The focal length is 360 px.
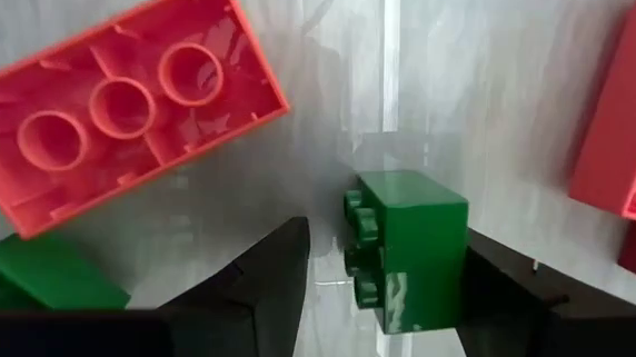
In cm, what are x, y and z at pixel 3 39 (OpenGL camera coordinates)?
(-7.7, 3.4, -9.0)

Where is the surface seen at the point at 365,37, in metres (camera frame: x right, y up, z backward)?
(0.013, 0.039, -0.098)

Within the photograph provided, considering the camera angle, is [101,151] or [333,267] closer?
[101,151]

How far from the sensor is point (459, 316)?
0.271 feet

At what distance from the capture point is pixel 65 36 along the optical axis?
91 millimetres

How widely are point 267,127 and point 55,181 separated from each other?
5.1 cm

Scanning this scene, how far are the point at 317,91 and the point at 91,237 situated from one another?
7.6cm

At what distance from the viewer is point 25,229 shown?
0.078 metres

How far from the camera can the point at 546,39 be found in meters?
0.103

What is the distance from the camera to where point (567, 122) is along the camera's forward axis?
10.9cm

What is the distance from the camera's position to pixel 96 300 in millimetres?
92

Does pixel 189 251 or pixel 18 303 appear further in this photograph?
pixel 189 251

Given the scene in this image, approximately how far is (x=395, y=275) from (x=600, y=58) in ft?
0.310

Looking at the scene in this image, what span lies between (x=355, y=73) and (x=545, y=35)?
58 millimetres

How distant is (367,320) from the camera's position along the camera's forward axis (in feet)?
0.387

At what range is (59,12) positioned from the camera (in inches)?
3.55

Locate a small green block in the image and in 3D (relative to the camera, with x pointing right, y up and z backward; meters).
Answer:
[406,247], at (0.019, -0.015, -0.078)
